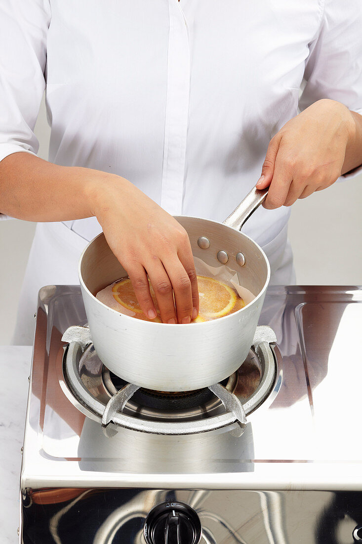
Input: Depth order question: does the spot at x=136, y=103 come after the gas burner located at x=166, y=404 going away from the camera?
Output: yep
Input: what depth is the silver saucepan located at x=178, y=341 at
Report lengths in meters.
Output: 0.703
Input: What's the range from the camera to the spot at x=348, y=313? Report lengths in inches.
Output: 36.4
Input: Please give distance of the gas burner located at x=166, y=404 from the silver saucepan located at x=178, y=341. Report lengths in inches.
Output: 5.0
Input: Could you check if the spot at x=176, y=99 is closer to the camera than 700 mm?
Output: nope
